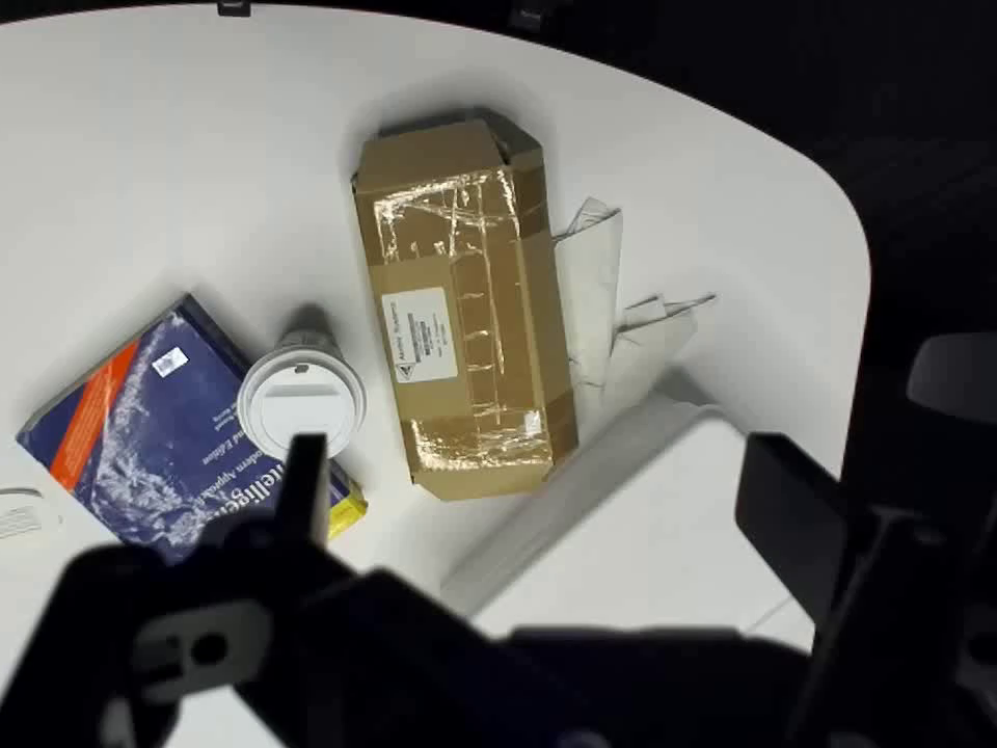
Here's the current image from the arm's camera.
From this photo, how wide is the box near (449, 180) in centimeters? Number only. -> 14.3
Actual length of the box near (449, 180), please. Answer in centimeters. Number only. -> 30.2
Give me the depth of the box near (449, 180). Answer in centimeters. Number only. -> 55.9
